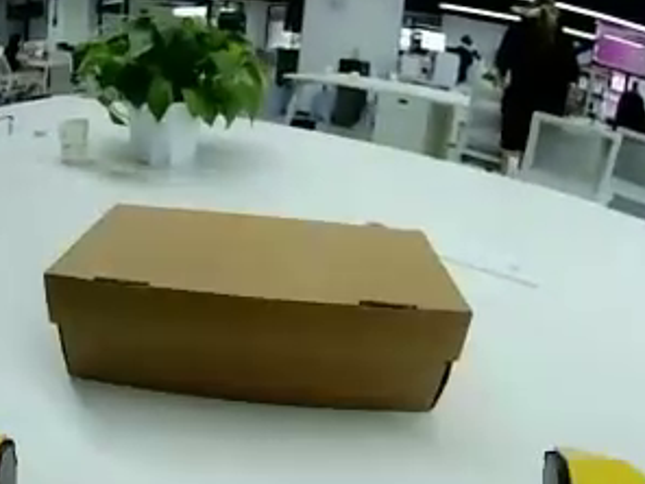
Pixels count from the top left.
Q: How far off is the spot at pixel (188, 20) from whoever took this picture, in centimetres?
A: That's 73.6 centimetres.
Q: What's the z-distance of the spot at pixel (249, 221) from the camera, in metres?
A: About 0.410 metres.
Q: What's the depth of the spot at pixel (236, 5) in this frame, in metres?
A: 5.514 metres.
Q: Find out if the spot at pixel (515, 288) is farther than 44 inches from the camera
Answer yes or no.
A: No.
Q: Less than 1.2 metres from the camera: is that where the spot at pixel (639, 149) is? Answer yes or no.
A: No.
